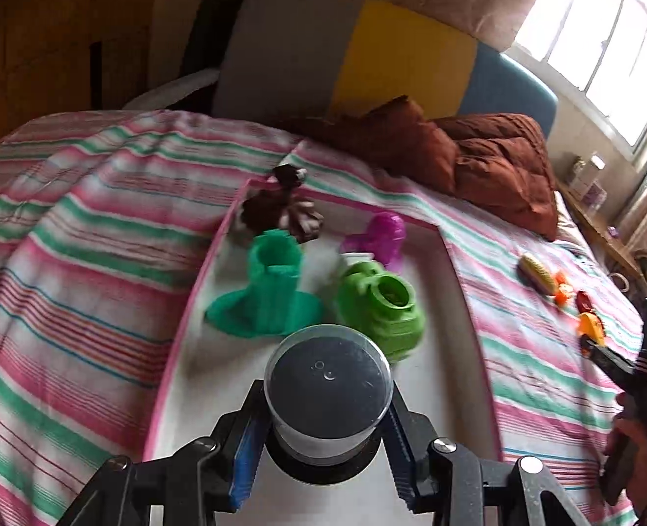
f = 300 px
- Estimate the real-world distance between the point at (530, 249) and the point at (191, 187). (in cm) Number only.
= 49.0
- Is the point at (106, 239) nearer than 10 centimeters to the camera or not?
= No
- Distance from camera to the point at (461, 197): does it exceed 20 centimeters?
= Yes
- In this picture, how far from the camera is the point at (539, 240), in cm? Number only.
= 45.5
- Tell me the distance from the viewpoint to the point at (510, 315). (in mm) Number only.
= 274
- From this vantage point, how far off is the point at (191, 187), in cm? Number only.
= 28.7
